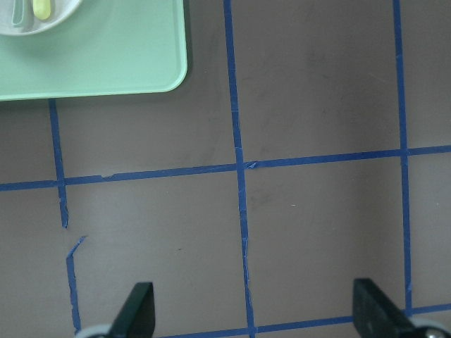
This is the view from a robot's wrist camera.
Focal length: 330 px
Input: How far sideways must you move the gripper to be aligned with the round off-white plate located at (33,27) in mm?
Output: Lining my fingers up with the round off-white plate located at (33,27) takes a sideways move of 266 mm to the left.
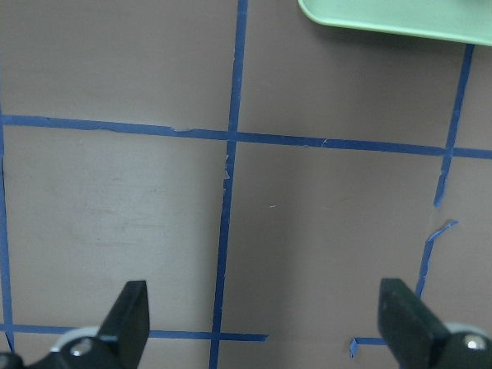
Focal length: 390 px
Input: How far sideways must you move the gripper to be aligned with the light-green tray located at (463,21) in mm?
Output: Lining my fingers up with the light-green tray takes a sideways move of 215 mm to the right.
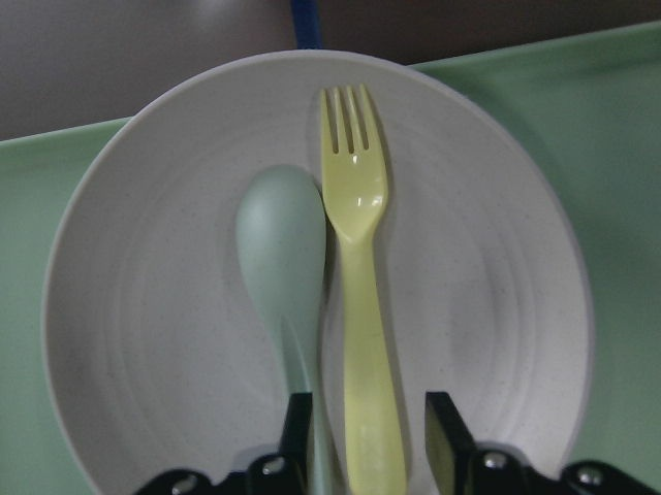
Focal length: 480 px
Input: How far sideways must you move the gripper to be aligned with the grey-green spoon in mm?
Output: Lining my fingers up with the grey-green spoon takes a sideways move of 32 mm to the left.
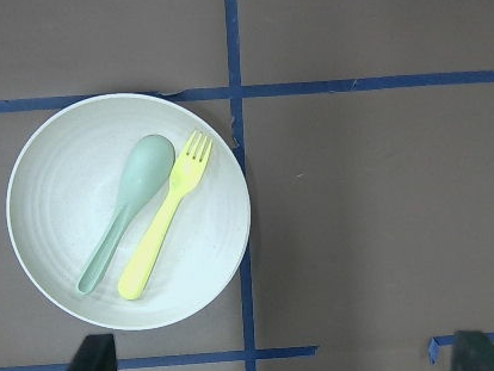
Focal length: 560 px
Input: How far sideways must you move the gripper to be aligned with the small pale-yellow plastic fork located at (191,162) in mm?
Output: Lining my fingers up with the small pale-yellow plastic fork takes a sideways move of 61 mm to the left.
